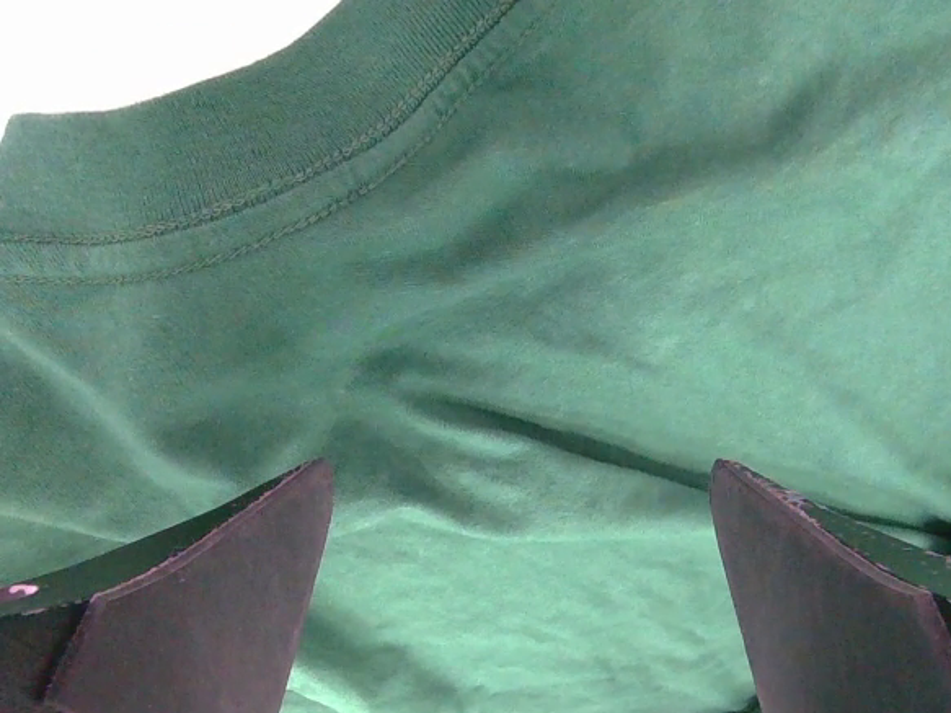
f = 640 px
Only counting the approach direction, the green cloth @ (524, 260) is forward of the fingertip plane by 2.1 inches.
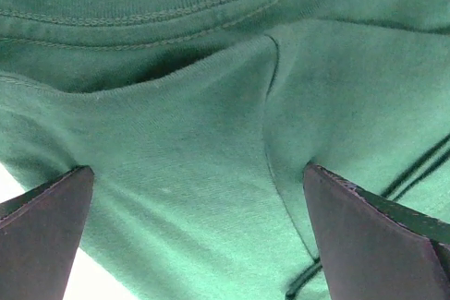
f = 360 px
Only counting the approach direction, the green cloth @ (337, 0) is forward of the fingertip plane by 1.2 inches.
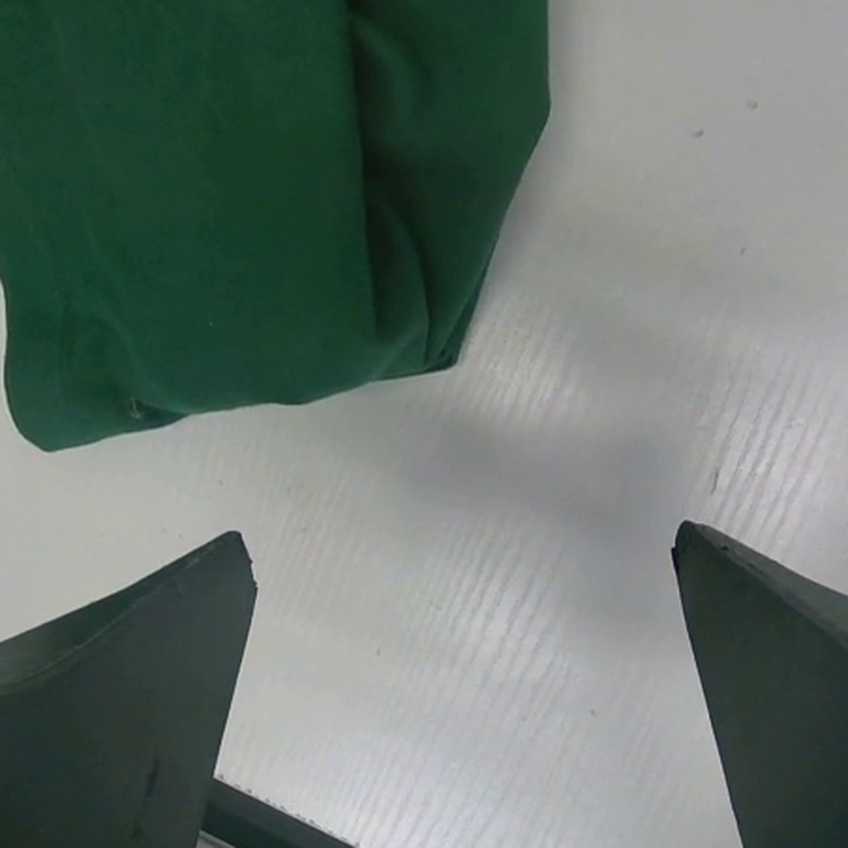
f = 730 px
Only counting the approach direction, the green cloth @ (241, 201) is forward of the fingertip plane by 3.3 inches.
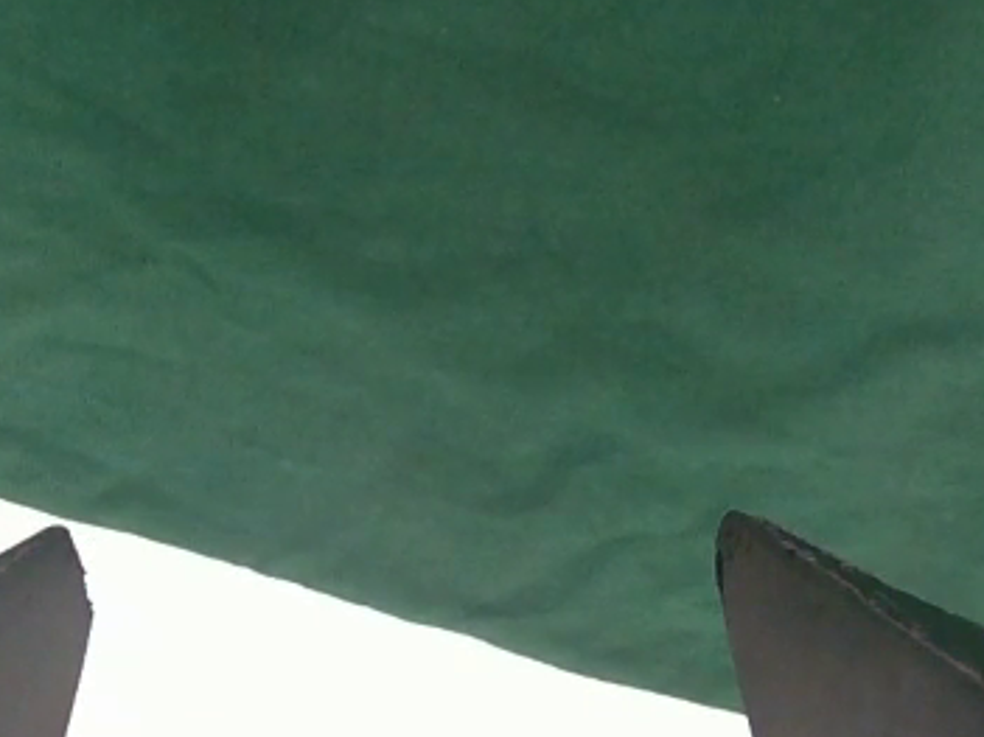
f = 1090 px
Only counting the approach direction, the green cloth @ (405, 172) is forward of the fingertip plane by 2.3 inches.
